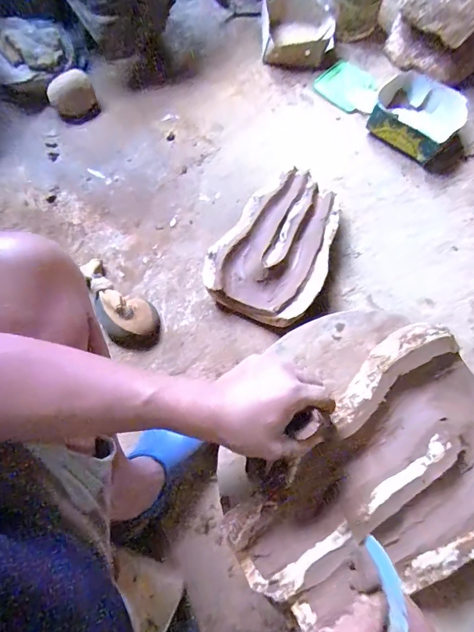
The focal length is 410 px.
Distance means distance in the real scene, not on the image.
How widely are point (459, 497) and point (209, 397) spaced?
0.988ft

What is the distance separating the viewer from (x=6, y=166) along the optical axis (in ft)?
3.012

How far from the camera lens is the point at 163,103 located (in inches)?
41.43

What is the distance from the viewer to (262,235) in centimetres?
85.7

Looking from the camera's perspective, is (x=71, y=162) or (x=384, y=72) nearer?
(x=71, y=162)

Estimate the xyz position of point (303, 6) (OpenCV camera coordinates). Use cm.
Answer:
(18.5, -85.3, 115.5)

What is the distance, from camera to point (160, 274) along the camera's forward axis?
0.882 meters

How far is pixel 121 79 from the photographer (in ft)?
3.548

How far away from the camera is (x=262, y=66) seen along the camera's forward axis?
3.563 feet

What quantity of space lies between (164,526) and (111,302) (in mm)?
430

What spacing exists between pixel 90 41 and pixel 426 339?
108.7cm

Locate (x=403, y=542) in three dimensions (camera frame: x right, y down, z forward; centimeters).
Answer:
(17.7, 24.0, 41.4)

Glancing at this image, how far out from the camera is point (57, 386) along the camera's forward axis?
34.4 cm

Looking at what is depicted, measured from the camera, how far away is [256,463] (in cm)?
43.2

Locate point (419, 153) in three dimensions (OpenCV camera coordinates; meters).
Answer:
(0.435, -0.387, 0.973)

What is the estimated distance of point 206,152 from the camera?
1.003 metres

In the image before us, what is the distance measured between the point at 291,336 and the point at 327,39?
0.956 meters

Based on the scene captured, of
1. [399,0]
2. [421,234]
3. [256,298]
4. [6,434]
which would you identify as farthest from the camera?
[399,0]

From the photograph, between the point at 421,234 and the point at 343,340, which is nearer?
the point at 343,340

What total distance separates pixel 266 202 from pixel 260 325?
0.283 meters

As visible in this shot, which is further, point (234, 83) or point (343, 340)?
point (234, 83)

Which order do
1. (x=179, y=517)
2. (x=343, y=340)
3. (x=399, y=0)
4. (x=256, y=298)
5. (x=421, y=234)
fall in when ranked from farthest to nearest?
(x=399, y=0)
(x=421, y=234)
(x=256, y=298)
(x=179, y=517)
(x=343, y=340)

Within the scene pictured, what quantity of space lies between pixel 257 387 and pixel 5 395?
0.686 feet
